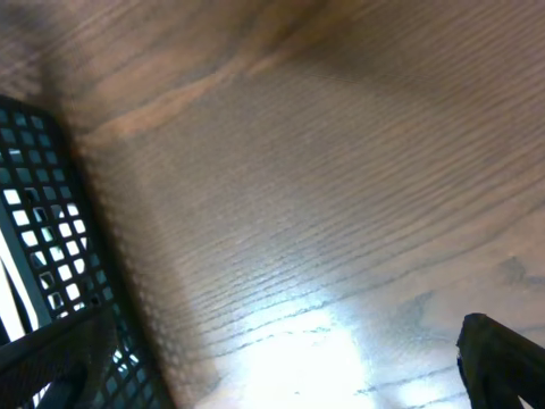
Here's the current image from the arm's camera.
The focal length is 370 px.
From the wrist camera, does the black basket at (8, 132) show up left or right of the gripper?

left

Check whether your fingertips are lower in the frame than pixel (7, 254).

yes

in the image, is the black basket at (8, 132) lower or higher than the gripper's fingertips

higher

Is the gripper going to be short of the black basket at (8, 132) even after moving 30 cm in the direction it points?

no

